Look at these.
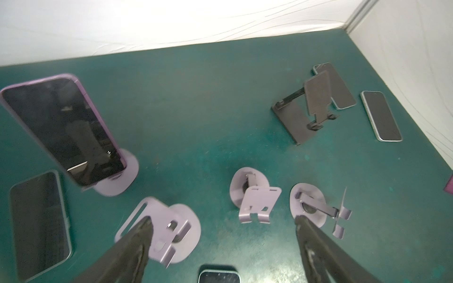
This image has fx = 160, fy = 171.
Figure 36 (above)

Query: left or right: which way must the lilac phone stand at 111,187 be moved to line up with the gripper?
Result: Right
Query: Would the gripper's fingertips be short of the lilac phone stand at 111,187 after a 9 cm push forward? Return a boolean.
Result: True
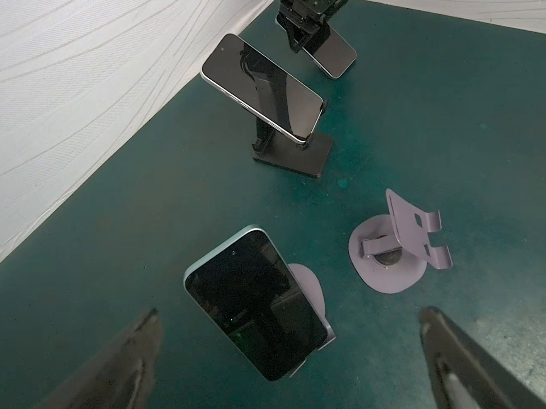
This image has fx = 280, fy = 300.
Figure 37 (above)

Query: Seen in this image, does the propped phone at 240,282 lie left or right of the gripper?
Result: Left
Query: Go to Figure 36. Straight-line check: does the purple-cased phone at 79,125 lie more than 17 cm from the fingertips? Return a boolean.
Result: True
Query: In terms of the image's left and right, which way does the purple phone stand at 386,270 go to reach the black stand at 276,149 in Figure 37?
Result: Left
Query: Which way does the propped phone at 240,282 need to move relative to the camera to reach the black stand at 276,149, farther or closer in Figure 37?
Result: Farther
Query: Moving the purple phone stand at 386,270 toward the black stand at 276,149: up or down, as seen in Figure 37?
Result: Up
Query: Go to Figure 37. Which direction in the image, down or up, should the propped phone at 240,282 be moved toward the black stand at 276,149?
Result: Up
